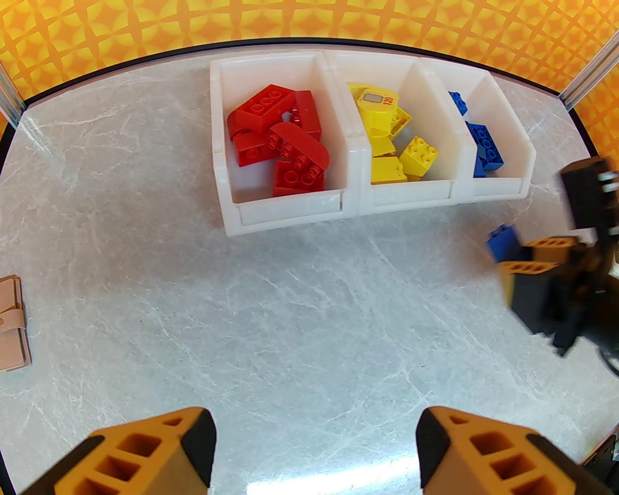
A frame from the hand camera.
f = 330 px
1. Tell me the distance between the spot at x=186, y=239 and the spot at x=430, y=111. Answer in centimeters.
29.4
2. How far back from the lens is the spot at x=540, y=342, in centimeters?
31.7
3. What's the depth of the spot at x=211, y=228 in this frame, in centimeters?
30.9
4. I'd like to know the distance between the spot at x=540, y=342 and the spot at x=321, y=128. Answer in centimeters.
37.0
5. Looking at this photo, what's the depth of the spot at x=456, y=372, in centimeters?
29.6
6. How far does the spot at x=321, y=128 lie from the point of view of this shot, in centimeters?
31.7
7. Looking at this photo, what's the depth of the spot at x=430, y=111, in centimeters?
31.5
